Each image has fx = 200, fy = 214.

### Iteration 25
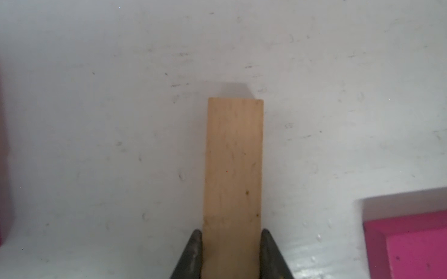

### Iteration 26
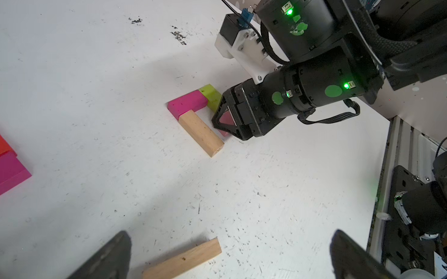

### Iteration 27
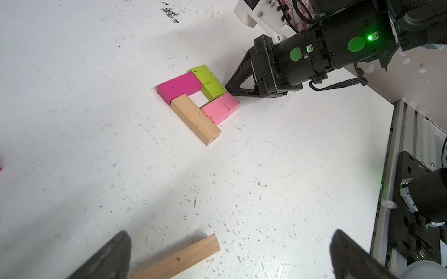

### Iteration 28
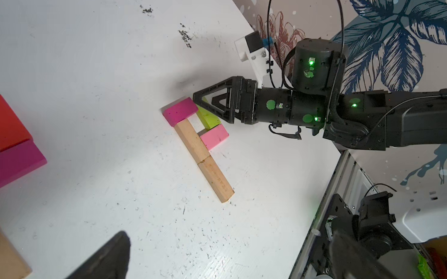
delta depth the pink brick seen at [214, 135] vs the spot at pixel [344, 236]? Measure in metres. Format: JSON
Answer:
{"answer_m": 0.296}
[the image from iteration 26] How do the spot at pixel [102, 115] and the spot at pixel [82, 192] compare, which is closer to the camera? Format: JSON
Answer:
{"answer": "spot at pixel [82, 192]"}
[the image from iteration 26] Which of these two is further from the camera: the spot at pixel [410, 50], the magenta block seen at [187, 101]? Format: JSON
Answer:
{"answer": "magenta block seen at [187, 101]"}
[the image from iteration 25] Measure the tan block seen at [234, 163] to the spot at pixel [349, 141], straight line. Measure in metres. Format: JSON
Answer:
{"answer_m": 0.059}
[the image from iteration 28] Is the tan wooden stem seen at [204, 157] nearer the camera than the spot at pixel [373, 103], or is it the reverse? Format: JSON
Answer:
{"answer": "spot at pixel [373, 103]"}
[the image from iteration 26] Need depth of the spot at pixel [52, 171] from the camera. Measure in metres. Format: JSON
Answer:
{"answer_m": 0.234}
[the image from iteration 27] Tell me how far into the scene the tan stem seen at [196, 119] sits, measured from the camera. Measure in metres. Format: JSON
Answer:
{"answer_m": 0.275}
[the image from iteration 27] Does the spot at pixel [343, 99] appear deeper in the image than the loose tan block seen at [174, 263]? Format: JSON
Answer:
{"answer": true}
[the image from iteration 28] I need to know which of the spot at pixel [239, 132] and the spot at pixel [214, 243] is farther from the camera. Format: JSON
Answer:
{"answer": "spot at pixel [239, 132]"}
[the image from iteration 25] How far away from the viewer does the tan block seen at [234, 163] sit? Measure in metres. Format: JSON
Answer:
{"answer_m": 0.087}
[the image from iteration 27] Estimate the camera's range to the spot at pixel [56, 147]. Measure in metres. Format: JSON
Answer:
{"answer_m": 0.221}
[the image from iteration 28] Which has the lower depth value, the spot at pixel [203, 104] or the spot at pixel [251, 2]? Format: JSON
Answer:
{"answer": "spot at pixel [203, 104]"}
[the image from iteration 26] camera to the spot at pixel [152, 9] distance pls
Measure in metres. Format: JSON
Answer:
{"answer_m": 0.470}
